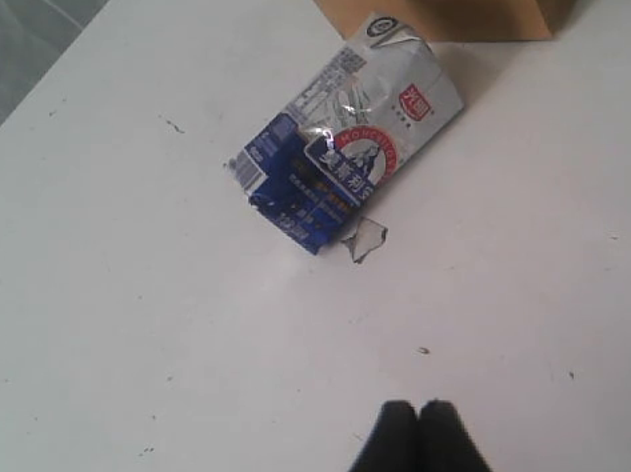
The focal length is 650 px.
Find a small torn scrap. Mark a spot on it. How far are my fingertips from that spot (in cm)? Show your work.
Where the fingertips would meet: pixel (417, 449), depth ≈ 12.0 cm
Small torn scrap: pixel (371, 236), depth ≈ 28.7 cm
Forward = object depth - fingertip depth = 28.7 - 12.0 = 16.7 cm
Right of the fingertips ≈ -1.8 cm
Down from the fingertips ≈ -4.8 cm
Total distance = √(forward² + right² + down²) = √(16.7² + (-1.8)² + (-4.8)²) = 17.5 cm
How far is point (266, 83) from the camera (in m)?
0.392
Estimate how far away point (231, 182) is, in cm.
36.1
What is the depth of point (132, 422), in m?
0.310
